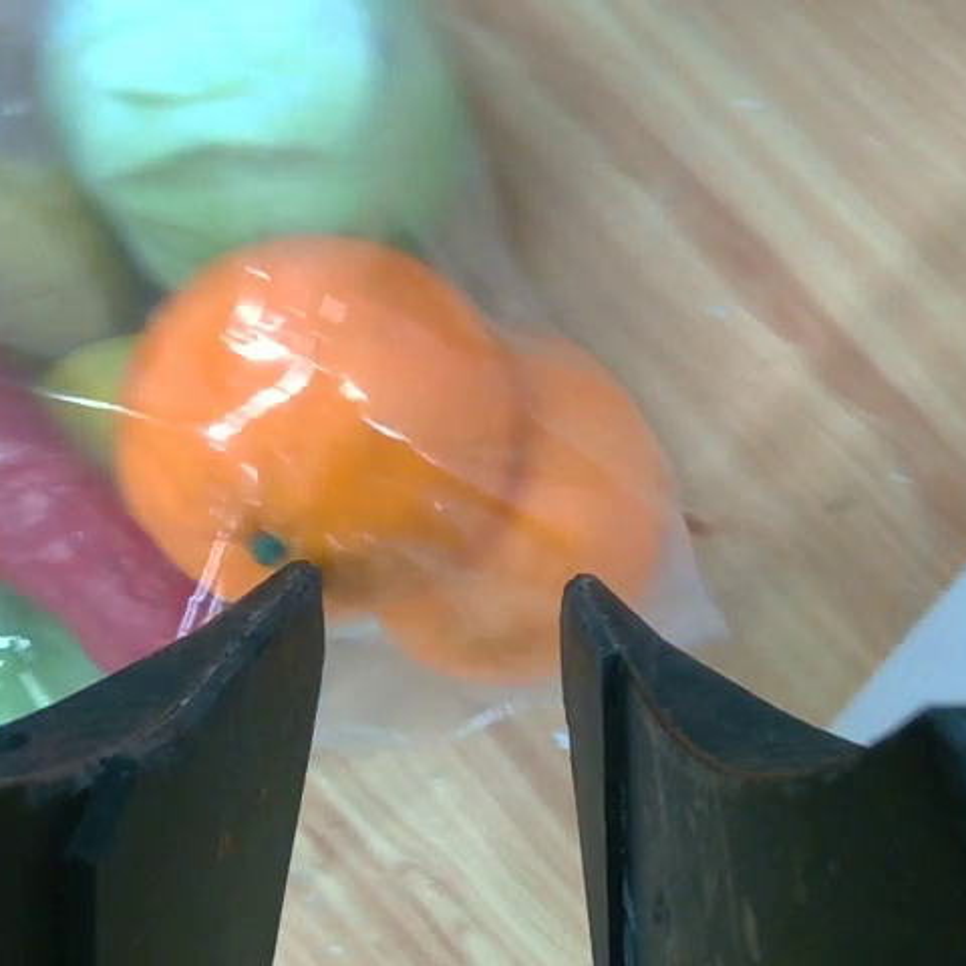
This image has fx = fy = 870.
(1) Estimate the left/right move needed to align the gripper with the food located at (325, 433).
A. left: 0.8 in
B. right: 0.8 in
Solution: A.
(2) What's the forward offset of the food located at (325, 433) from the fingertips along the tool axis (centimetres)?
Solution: 1.9 cm
